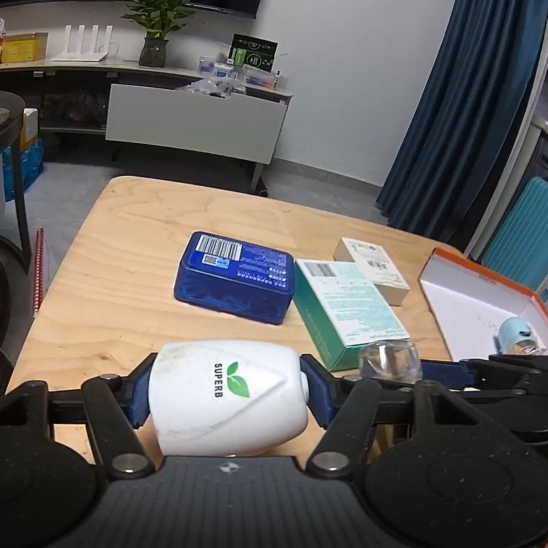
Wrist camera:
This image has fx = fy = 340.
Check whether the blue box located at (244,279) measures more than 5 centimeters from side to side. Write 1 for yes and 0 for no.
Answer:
1
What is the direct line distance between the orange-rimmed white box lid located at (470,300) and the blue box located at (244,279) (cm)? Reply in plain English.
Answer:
The distance is about 34.1 centimeters.
